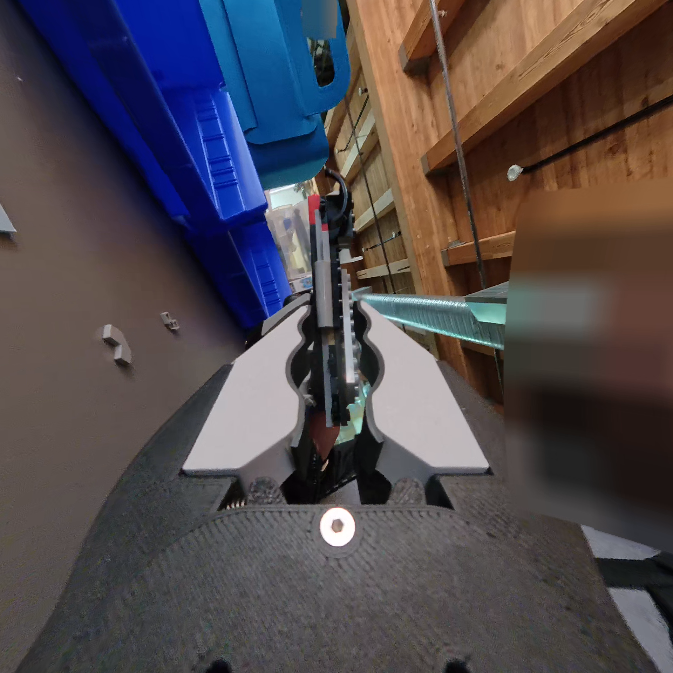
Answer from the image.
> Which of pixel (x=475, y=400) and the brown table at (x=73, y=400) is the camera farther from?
the brown table at (x=73, y=400)
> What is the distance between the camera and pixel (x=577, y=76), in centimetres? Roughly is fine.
about 208 cm
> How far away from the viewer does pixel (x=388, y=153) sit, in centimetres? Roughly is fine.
about 373 cm
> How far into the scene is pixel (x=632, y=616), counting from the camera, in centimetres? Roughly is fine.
about 17 cm
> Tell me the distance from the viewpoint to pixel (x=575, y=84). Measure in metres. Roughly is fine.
about 2.11 m
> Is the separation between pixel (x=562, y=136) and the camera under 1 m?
no
